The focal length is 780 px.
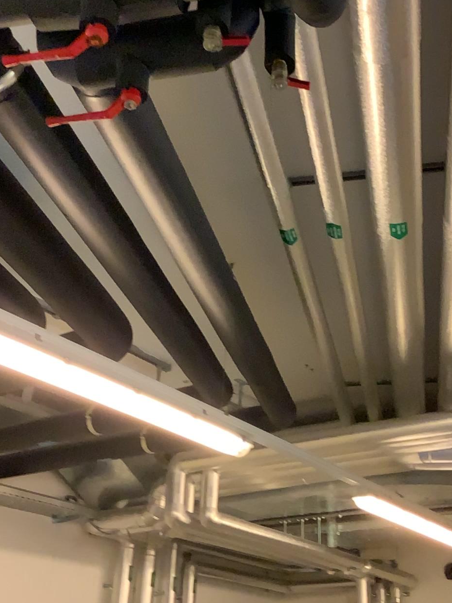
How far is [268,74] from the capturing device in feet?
6.34

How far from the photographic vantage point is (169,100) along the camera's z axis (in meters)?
2.57

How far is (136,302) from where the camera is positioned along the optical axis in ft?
8.77

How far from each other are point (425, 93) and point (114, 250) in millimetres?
1154

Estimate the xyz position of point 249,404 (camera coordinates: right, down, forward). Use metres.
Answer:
(0.11, 0.47, 3.64)

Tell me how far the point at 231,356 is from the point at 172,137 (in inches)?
37.5

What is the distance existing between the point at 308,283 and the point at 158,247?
1.34 metres

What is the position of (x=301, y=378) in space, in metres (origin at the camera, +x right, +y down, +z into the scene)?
(0.41, 0.42, 4.32)

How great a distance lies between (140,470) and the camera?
16.0 feet

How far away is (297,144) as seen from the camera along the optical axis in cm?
247

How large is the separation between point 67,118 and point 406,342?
93.1 inches

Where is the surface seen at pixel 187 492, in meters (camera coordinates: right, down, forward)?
(-0.24, 1.19, 4.98)

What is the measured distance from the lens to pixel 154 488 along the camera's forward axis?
201 inches

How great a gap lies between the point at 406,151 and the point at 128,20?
1341mm

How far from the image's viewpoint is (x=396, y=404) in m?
4.69

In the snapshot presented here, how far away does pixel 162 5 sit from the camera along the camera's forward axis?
4.42ft

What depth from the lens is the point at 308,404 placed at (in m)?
4.35
